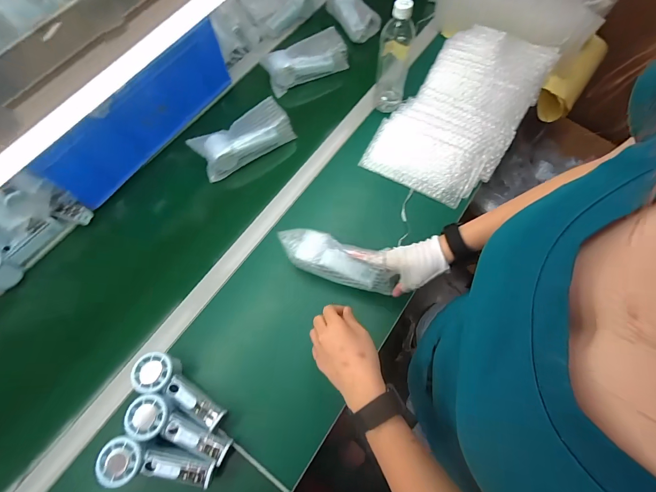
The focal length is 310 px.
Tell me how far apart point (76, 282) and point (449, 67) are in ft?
3.148

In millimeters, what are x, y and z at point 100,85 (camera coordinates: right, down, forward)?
(-182, -129, 250)

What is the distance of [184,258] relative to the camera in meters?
0.870

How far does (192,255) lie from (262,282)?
1.224 feet

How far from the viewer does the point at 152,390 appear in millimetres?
464

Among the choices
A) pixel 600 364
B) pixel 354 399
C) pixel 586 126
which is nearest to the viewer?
pixel 600 364

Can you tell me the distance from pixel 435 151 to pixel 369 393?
19.81 inches

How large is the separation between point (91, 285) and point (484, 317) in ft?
2.762

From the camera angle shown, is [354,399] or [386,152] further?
[386,152]

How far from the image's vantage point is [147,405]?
0.455 m

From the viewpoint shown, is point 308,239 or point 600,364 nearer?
point 600,364

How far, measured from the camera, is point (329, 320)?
1.335 ft

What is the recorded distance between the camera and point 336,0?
2.723ft

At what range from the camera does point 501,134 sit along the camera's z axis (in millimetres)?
652

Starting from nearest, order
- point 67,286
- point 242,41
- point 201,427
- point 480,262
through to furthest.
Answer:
point 480,262 → point 201,427 → point 67,286 → point 242,41

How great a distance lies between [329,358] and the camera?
372 millimetres

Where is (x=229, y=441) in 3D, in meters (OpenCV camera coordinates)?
(-0.147, 0.294, 0.469)

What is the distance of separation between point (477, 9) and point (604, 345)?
0.857 metres

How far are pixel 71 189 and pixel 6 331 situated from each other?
325 millimetres

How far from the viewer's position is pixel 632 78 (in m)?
0.905

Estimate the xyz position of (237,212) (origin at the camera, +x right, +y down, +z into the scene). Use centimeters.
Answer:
(-27.4, -10.3, 94.4)

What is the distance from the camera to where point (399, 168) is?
0.665m

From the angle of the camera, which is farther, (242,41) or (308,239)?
(242,41)
